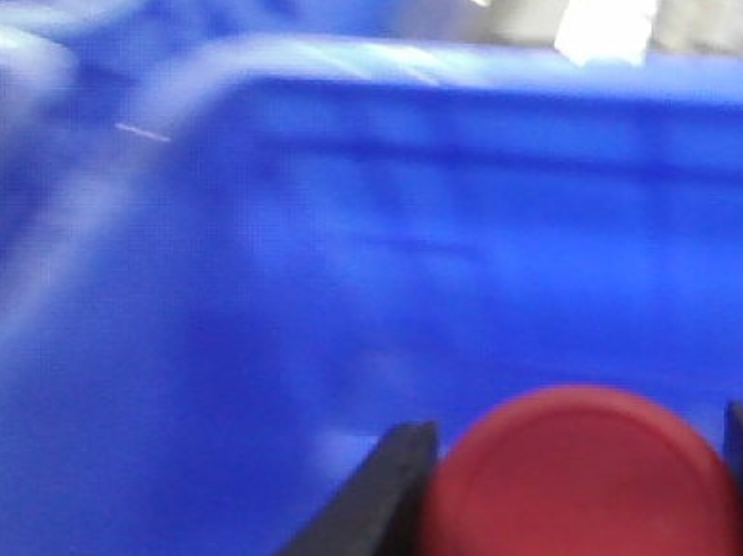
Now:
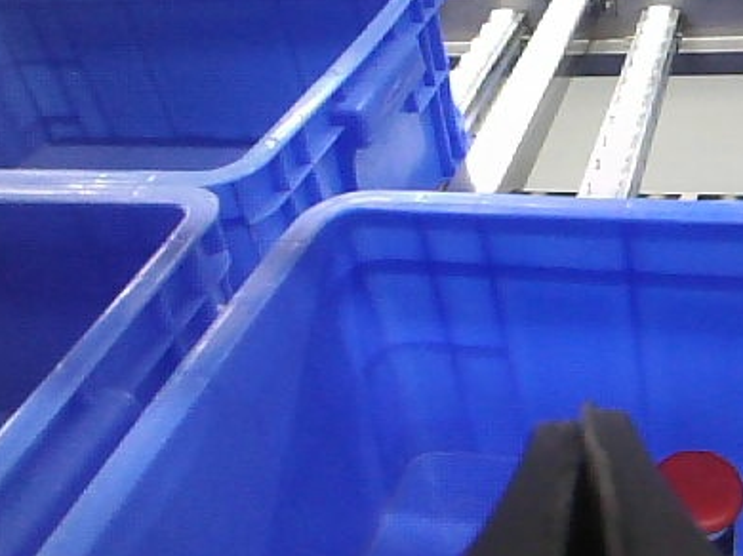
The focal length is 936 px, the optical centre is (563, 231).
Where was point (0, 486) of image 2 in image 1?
out of view
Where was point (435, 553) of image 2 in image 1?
hidden
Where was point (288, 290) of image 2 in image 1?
[148, 209]
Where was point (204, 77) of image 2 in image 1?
out of view
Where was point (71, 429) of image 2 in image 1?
out of view
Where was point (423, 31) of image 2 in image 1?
out of view
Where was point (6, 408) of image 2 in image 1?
out of view
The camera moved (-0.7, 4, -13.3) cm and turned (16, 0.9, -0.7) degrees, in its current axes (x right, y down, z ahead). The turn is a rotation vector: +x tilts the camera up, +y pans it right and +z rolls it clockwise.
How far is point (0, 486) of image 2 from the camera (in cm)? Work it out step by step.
Match in image 1: out of view, so can't triangulate
Depth ≈ 30.7 cm
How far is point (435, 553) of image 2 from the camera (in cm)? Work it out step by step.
Match in image 1: hidden, so can't triangulate
Depth ≈ 45.4 cm
